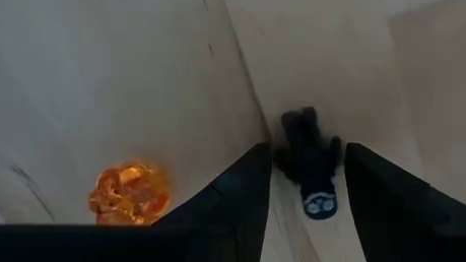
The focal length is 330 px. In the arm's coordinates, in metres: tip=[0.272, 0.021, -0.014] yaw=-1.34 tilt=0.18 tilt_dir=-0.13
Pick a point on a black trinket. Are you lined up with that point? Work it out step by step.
Black trinket: at (310, 162)
Spot straight below the gripper: (308, 153)
Error right in the picture: about -0.001 m
Error up in the picture: about 0.000 m
Picture right, in the arm's axes = (cos(yaw), sin(yaw)) = (cos(-1.34), sin(-1.34)) = (0.229, -0.973)
Picture up, in the arm's axes = (-sin(yaw), cos(yaw)) = (0.973, 0.229)
Move = error right * picture right + error up * picture up = -0.001 * (0.229, -0.973) + 0.000 * (0.973, 0.229) = (0.000, 0.001) m
Goal = tip + move = (0.272, 0.021) + (0.000, 0.001) = (0.272, 0.022) m
Length of the move = sqrt(0.000^2 + 0.001^2) = 0.001 m
Lined up (within 0.02 m)? 0.001 < 0.02, so yes
